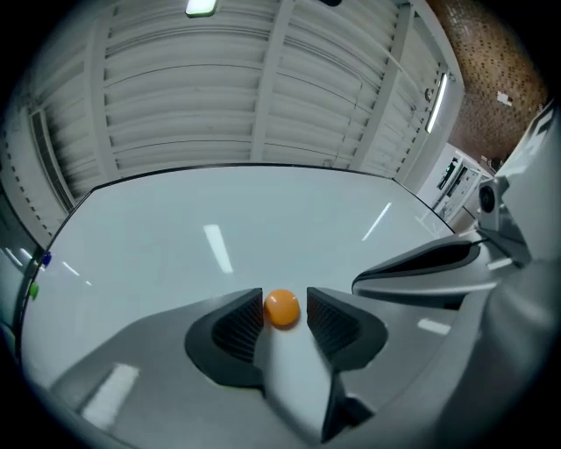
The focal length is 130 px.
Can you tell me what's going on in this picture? A wide-angle view from a gripper shows its dark fingers on either side of a small orange round object, with a glossy white surface ahead and a white ribbed ceiling above.
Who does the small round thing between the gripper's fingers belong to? Can't tell from the photo.
Is the magnet at (282, 308) out past 5 inches from the camera? no
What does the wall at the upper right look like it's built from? It looks like brown brick.
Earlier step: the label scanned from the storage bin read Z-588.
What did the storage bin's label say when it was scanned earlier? The bin's label read Z-588.
